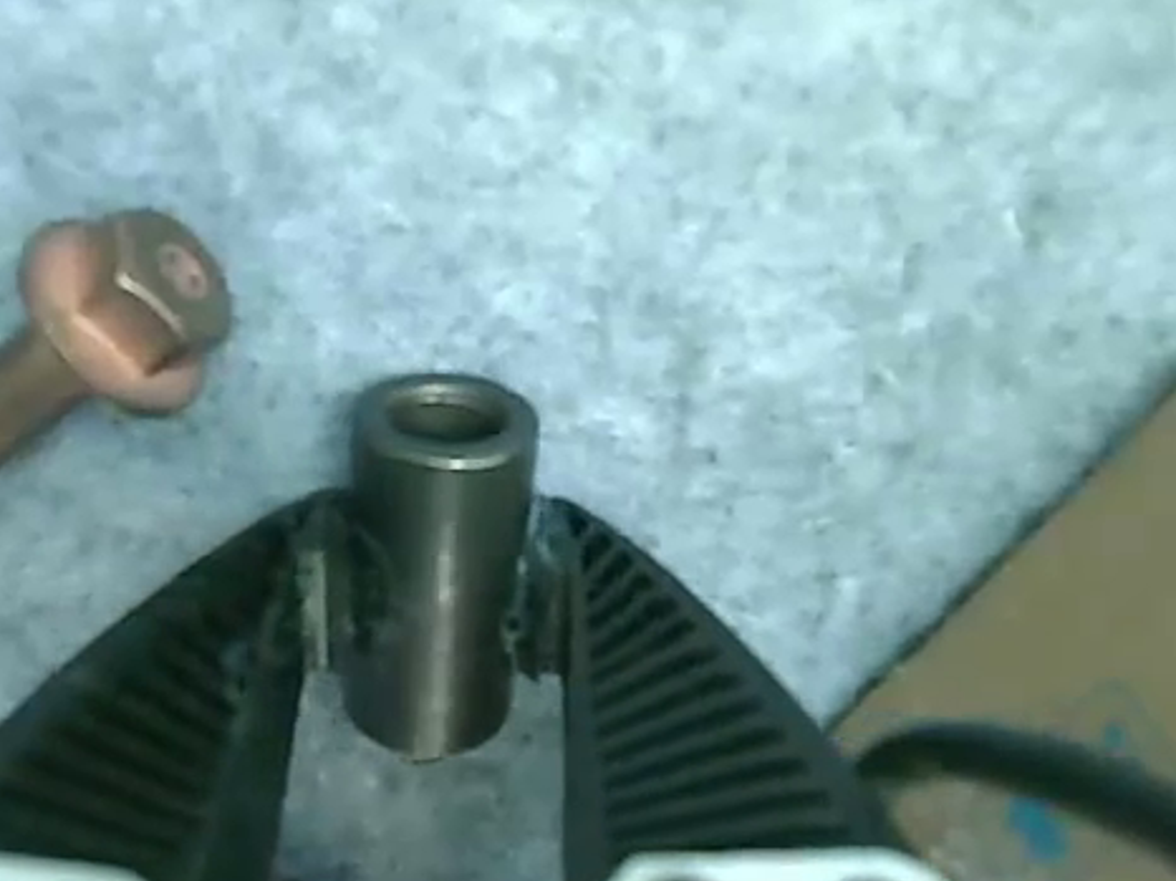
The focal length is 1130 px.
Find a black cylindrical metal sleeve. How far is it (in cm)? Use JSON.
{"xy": [432, 427], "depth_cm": 11.1}
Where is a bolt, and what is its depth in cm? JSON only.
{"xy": [124, 294], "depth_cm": 9.7}
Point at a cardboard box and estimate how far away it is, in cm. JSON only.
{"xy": [1088, 639], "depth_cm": 10.5}
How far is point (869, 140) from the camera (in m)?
0.11
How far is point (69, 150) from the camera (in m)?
0.11
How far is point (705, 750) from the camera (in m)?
0.09
